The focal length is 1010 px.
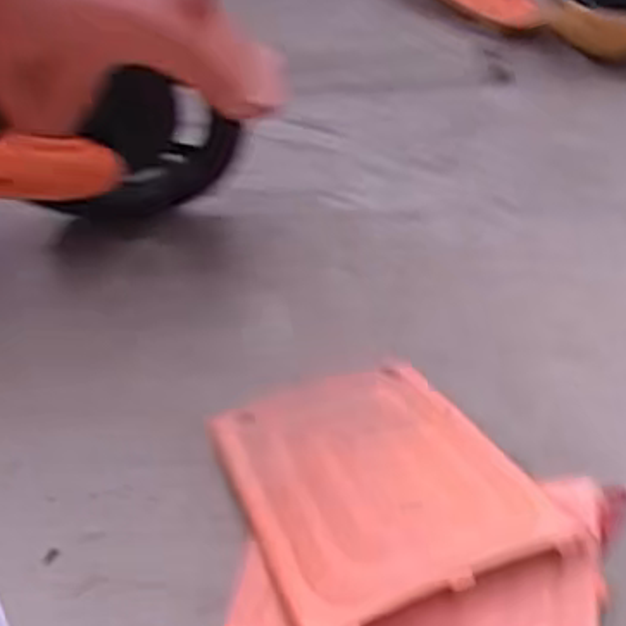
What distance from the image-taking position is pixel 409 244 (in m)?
1.34

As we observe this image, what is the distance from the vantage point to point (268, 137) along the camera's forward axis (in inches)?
58.24

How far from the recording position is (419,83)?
157.9cm

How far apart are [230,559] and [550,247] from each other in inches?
24.76

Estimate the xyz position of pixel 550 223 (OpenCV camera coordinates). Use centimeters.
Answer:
(32.9, -12.3, 137.4)

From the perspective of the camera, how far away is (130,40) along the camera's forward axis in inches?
41.04

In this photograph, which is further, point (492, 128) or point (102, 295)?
point (492, 128)

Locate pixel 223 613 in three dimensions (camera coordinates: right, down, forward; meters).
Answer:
(-0.083, 0.280, 0.936)

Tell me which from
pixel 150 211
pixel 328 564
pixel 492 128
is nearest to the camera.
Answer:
pixel 328 564

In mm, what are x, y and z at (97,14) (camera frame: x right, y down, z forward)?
(-206, -288, 1029)

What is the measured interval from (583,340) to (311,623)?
1.775 ft

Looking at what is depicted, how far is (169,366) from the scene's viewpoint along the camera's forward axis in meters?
1.24

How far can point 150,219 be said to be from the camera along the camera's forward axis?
4.495 ft

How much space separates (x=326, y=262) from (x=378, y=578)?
524 millimetres

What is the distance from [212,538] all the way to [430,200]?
1.975 ft

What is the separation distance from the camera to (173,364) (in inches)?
48.97

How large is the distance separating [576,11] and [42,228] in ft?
2.82

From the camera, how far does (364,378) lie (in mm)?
1120

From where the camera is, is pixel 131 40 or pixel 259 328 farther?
pixel 259 328

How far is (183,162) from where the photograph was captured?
1294 millimetres

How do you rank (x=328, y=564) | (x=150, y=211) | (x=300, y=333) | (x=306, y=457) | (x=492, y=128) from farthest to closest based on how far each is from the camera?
(x=492, y=128), (x=150, y=211), (x=300, y=333), (x=306, y=457), (x=328, y=564)

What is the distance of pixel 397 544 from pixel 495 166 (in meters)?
0.71

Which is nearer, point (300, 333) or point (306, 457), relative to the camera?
point (306, 457)
